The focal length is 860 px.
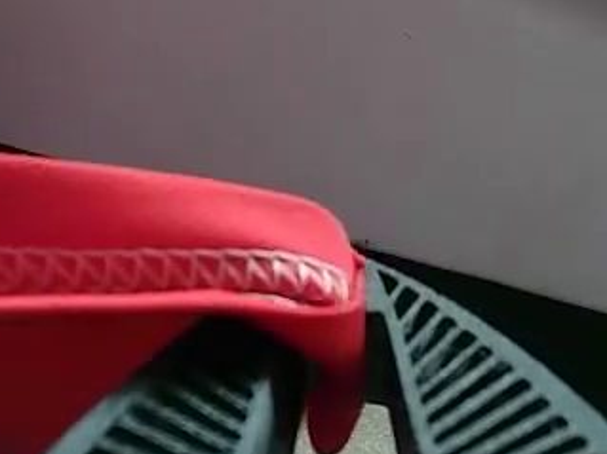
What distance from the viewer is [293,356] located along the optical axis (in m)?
0.11

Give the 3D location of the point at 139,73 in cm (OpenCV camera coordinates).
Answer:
(-8.8, -8.4, 47.2)

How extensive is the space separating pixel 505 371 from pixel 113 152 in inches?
17.39

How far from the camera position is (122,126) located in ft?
1.65

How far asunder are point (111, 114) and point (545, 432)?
0.43m

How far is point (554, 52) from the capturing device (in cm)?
44.3

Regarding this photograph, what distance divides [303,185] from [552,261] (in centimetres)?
17.7

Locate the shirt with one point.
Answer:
(16, 321)

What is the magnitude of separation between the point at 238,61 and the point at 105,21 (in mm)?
70

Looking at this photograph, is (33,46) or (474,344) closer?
(474,344)

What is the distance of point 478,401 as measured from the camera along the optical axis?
0.10 metres

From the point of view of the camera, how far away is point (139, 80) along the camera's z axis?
47.5cm

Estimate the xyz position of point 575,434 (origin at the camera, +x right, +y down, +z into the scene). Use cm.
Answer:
(2.9, 2.2, 9.2)

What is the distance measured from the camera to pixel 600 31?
43.1 cm

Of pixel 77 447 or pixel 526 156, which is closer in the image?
pixel 77 447

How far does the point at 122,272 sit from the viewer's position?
0.11m

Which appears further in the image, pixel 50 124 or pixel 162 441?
pixel 50 124

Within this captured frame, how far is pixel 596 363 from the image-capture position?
0.56 meters
